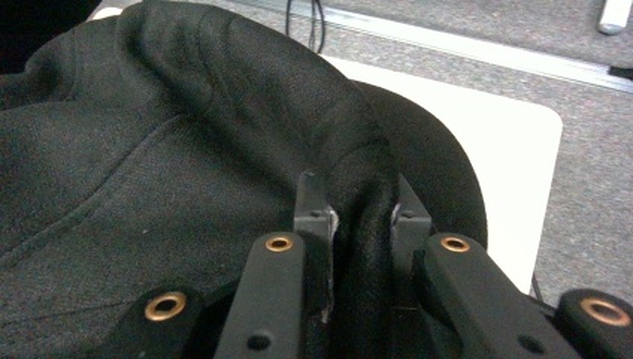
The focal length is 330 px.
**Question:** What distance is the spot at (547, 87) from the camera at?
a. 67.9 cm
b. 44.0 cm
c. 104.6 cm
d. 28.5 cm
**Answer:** c. 104.6 cm

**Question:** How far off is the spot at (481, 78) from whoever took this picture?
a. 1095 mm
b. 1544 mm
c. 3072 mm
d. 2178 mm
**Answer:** a. 1095 mm

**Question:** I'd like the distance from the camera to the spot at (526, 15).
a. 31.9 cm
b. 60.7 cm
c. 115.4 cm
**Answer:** c. 115.4 cm

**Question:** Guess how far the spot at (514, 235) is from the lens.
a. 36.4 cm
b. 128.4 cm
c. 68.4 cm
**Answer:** a. 36.4 cm

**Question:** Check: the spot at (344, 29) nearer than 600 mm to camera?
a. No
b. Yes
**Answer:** a. No

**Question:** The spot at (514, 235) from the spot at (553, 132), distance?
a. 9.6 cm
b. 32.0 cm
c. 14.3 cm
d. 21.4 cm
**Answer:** c. 14.3 cm

